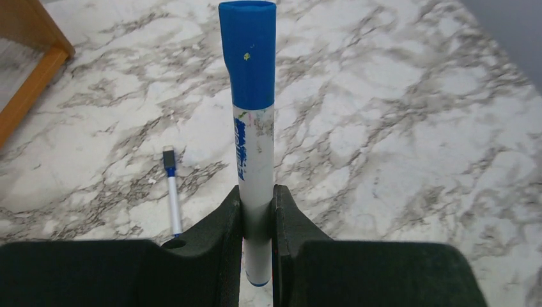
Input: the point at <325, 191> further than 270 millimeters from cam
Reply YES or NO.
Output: YES.
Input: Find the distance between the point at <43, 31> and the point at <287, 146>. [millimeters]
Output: 316 millimeters.
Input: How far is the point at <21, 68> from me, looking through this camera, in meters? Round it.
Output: 0.34 meters.
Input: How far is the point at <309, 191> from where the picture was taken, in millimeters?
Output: 358 millimeters.
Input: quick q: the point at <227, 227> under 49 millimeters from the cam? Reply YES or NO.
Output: NO.
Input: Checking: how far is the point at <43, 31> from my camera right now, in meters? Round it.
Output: 0.31 meters.
